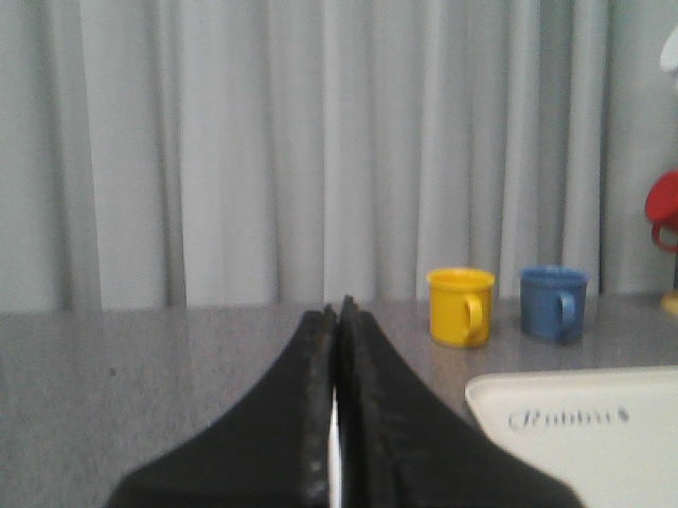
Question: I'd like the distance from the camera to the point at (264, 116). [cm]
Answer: 72.2 cm

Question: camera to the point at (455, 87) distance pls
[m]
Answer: 0.726 m

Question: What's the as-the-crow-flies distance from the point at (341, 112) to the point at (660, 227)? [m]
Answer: 0.450 m

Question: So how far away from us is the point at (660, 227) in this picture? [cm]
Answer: 69.1 cm

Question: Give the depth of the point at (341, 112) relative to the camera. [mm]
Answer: 719 mm

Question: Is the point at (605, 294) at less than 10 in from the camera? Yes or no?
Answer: No

